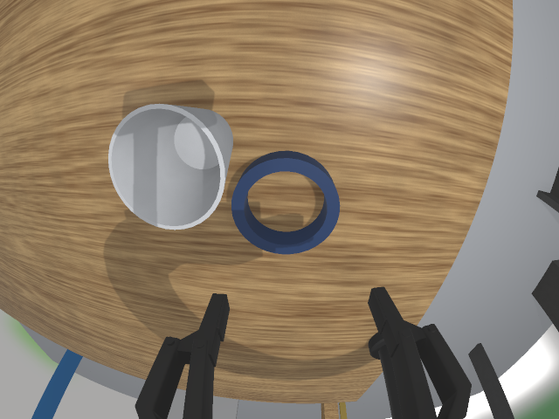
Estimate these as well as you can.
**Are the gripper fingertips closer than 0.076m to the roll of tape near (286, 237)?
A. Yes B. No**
B. No

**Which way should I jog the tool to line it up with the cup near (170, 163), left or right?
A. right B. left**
B. left

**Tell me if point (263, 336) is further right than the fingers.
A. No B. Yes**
A. No

